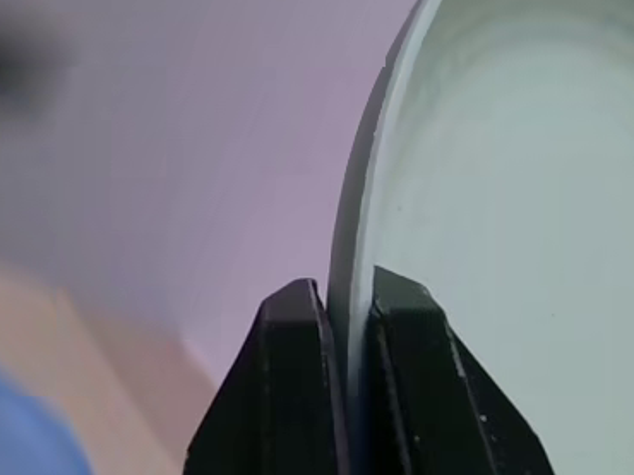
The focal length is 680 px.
Seen from the camera, of the surface at (287,314) and the surface at (633,347) the further one is the surface at (633,347).
From the lens, the surface at (288,343) is about 72mm away.
Relative to the camera, the surface at (394,102) sits at a depth of 88mm.
The surface at (43,438) appears at a camera distance of 436mm.
Of the surface at (453,208) and the surface at (372,208), the more distant from the viewpoint is the surface at (453,208).
Going straight from the surface at (453,208) to the surface at (372,208) covers 48mm.
